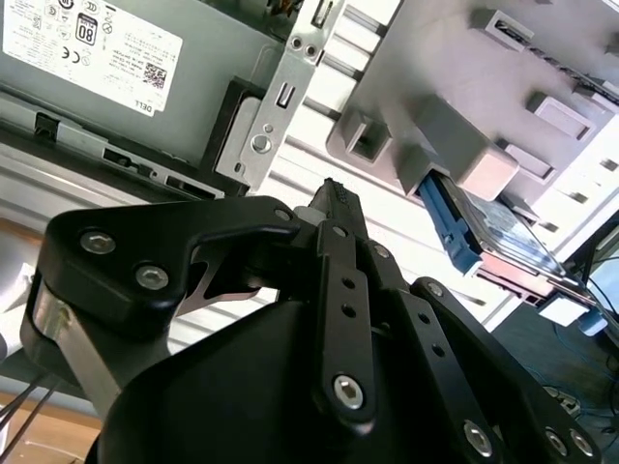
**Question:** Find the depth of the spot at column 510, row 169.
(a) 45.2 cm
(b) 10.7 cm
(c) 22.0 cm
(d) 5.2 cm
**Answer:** c

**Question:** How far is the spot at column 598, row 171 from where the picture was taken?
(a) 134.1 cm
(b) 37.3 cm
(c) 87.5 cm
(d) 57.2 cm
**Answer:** b

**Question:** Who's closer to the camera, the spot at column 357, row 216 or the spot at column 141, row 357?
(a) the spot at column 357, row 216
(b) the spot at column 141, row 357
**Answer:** b

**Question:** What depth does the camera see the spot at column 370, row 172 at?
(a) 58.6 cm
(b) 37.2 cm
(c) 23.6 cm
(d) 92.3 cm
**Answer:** b

